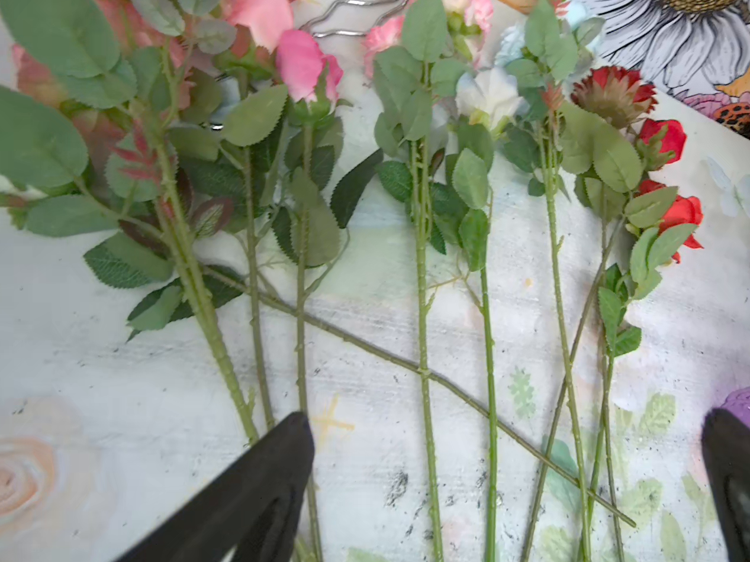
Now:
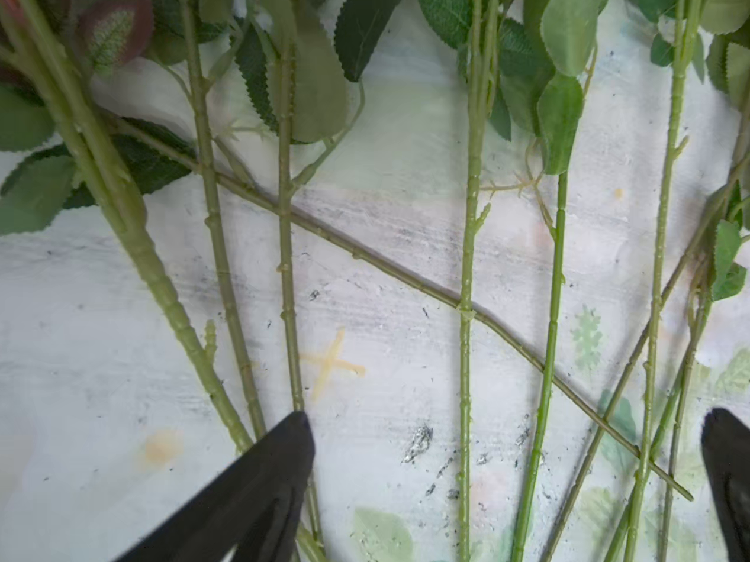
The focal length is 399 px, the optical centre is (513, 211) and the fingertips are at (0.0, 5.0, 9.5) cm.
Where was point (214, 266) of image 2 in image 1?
[252, 354]
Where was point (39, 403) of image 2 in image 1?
[128, 463]
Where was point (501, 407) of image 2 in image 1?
[460, 454]
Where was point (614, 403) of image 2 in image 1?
[551, 444]
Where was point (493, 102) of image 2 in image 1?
[431, 230]
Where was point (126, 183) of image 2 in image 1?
[210, 298]
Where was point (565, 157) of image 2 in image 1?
[482, 259]
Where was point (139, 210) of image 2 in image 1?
[214, 315]
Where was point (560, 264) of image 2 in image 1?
[489, 333]
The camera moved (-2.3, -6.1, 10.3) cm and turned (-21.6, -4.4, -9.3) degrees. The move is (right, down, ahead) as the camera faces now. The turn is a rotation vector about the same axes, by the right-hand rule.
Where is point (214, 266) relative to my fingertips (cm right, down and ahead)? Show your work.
Match in image 1: (252, 354)
Lens distortion: small, but non-square pixels can throw off triangulation
Estimated depth ≈ 16.4 cm
Right of the camera ≈ -12.3 cm
Down from the camera ≈ 2.1 cm
From the fingertips = (right, down, depth) - fingertips = (-12.3, 2.1, 16.4) - (0.0, 5.0, 9.5) = (-12.3, -2.9, 6.9) cm
Between the fingers? no
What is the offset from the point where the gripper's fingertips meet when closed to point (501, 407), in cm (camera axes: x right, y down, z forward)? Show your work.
Match in image 1: (460, 454)
Lens distortion: small
Corrected for the turn = (460, 454) rotated by (21.6, 4.4, 9.3) degrees = (474, 271)
Parallax in y = 271 - 407 = -136 px
Pixels from centre = 271 - 211 = 60 px
Depth = (focal length × move down - pixels from centre × move ahead) / parallax = (399 × (-6.1) - 60 × 10.3) / (-136) = (-2433.9 - 618) / (-136) = -3051.9 / (-136) = 22.4 cm
Right of the camera ≈ -0.7 cm
Down from the camera ≈ 10.4 cm
From the fingertips = (right, down, depth) - fingertips = (-0.7, 10.4, 22.4) - (0.0, 5.0, 9.5) = (-0.7, 5.4, 12.9) cm
Between the fingers? no
